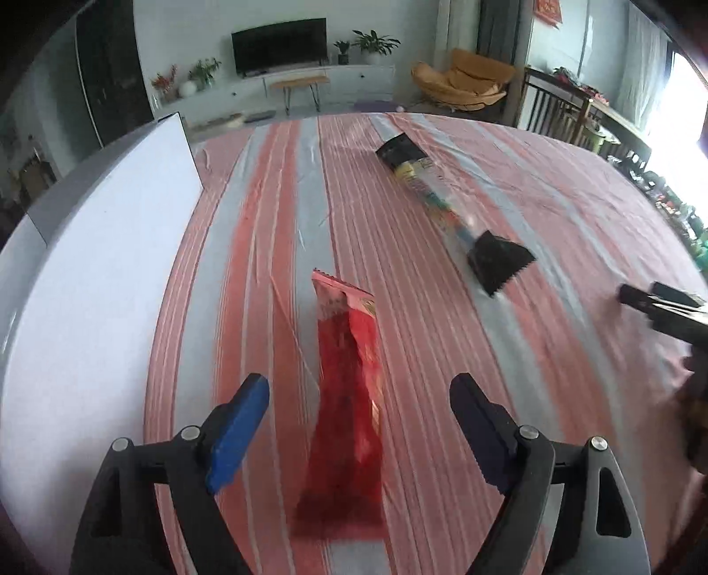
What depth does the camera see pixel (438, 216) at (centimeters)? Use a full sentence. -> From where the picture was taken, pixel (438, 216) is about 21.9 centimeters away.
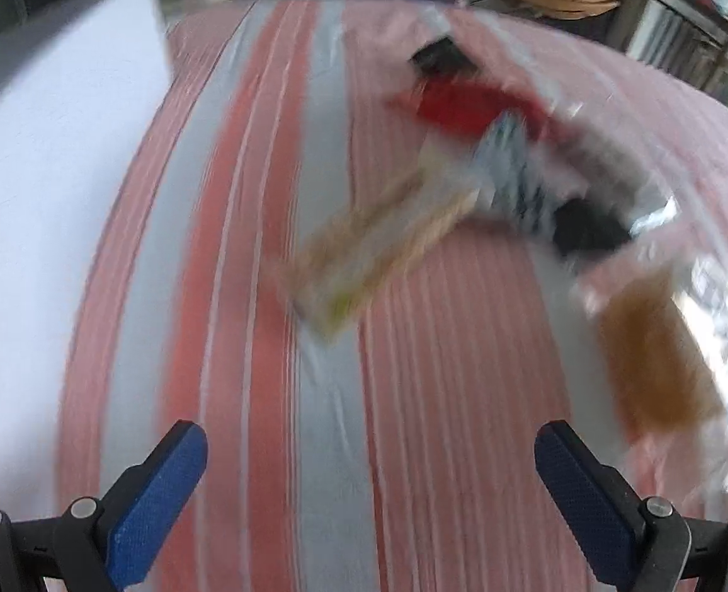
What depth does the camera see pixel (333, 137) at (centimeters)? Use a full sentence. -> From where the picture was taken, pixel (333, 137) is about 22.2 centimeters away.
